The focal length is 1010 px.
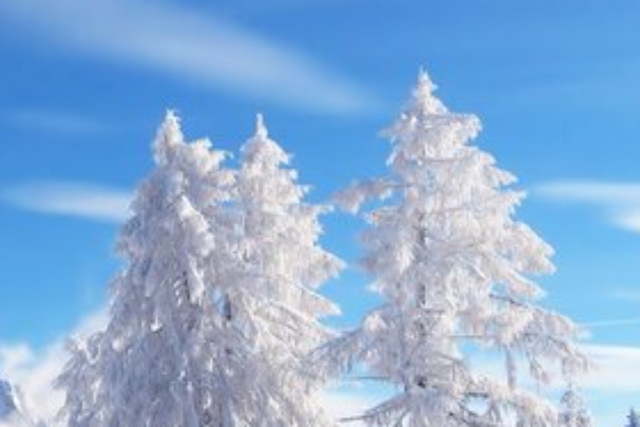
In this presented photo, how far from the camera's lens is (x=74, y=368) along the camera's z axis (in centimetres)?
2907

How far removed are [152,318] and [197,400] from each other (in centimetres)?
241

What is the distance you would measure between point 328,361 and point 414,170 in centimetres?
478

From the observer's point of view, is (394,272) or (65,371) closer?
(394,272)

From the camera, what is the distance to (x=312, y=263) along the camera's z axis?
28.9 m

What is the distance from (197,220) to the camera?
25147 mm

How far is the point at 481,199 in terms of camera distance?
76.7ft

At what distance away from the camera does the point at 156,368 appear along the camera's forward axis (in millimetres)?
25238

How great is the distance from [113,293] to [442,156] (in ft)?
30.6

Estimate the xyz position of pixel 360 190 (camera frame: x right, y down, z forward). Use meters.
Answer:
(0.90, -0.52, 23.78)

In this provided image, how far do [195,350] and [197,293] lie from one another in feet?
4.70

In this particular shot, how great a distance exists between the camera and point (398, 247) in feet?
74.4

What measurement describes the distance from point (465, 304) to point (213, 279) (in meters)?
6.71

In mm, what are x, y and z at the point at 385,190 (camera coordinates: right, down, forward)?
(1462, -512, 23632)

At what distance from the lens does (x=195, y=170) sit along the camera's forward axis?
26.6m

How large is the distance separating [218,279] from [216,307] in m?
0.72

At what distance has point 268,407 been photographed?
1001 inches

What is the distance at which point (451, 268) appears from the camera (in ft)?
74.3

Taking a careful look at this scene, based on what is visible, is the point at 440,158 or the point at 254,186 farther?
the point at 254,186

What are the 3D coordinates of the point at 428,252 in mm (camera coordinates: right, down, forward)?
(2366, 875, 22835)

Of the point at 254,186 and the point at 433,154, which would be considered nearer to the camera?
the point at 433,154
